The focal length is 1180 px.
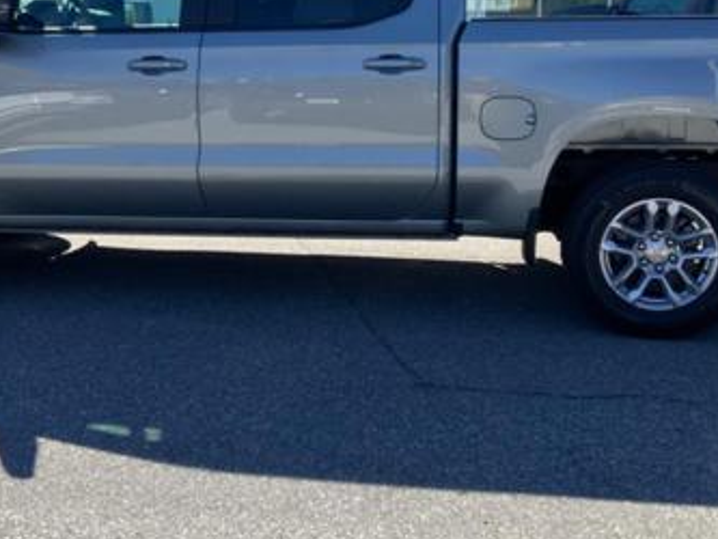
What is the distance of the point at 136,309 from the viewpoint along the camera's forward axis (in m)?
6.13

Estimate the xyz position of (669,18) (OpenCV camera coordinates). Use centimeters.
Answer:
(145, -117, 548)

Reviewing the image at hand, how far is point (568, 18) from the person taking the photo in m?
5.62

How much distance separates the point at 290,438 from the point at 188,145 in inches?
77.4

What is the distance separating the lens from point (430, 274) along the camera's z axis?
23.2 feet

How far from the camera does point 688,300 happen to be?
5.72 meters

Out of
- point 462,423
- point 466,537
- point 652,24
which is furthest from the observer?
point 652,24

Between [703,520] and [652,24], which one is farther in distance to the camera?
[652,24]

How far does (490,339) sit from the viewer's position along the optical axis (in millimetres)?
5718

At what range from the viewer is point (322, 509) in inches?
152

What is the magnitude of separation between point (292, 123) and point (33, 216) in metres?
1.47

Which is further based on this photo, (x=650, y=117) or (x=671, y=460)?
(x=650, y=117)

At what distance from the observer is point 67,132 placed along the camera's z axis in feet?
19.3

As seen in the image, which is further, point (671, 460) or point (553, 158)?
point (553, 158)

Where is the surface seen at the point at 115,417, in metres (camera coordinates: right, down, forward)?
(-0.94, 0.57, 4.61)

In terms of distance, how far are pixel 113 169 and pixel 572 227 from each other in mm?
2295

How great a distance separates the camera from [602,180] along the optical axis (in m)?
5.74

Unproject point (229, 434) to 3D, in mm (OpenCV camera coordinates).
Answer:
(-483, 612, 4460)

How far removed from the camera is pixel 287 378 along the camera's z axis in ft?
16.7

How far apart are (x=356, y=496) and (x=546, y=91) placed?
2.45m

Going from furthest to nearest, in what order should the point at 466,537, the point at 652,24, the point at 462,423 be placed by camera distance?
the point at 652,24
the point at 462,423
the point at 466,537

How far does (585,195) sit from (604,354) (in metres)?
0.79

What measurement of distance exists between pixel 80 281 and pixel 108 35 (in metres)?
1.55
